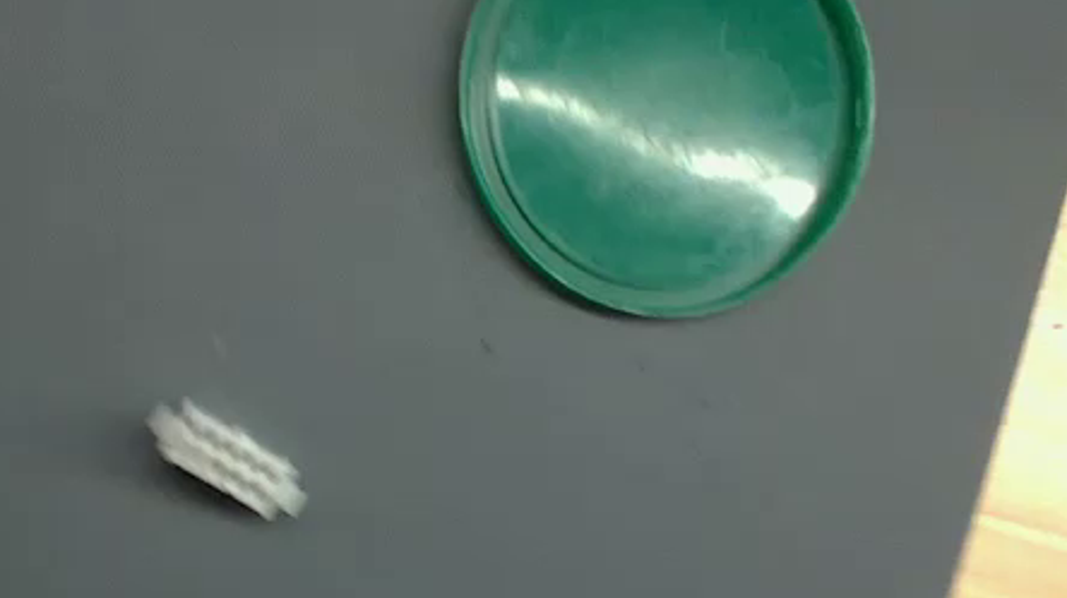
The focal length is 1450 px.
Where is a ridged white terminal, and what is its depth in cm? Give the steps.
Pixel: (227, 462)
Edge pixels: (150, 413), (304, 503)
Apparent span = √((304 - 150)² + (503 - 413)²) = 178 px
Physical span ≈ 3.6 cm
Depth = focal length × physical span / apparent span = 1450 × 3.6 / 178 = 29.3 cm
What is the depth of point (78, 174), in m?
0.291
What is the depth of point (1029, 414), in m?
0.318
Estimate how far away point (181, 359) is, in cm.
29.4
